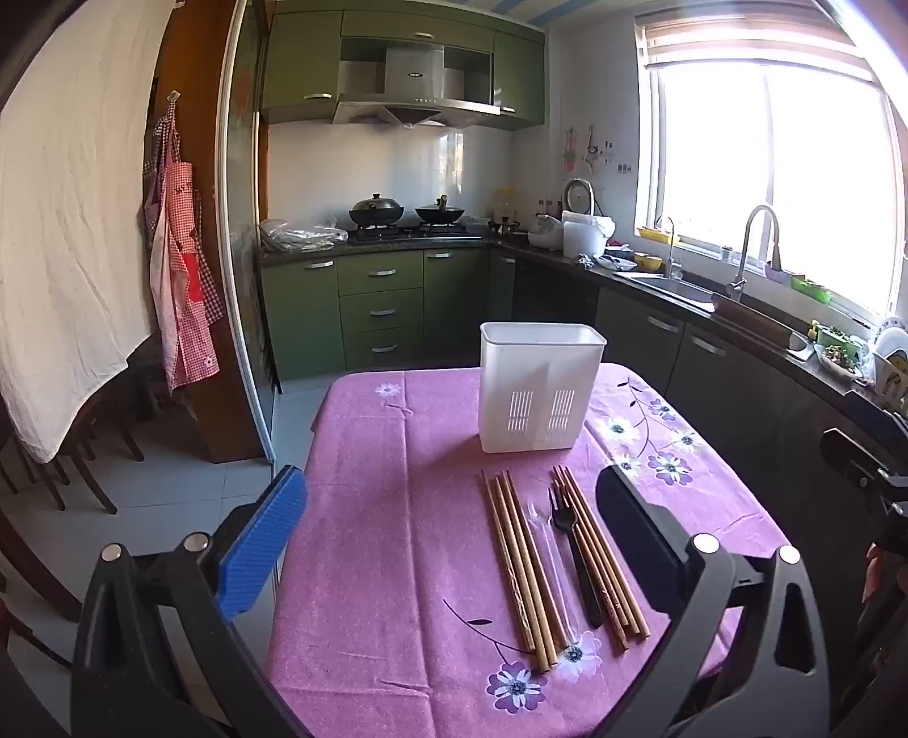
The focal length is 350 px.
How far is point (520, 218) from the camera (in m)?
2.303
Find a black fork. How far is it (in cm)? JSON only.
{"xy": [574, 545], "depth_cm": 31.2}
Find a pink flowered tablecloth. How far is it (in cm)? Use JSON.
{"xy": [398, 511], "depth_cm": 35.7}
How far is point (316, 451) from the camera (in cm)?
43.8
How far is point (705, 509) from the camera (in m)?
0.332
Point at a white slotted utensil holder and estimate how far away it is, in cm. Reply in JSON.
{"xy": [539, 386], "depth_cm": 39.7}
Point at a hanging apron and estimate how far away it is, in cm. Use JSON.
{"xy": [182, 273], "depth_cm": 86.4}
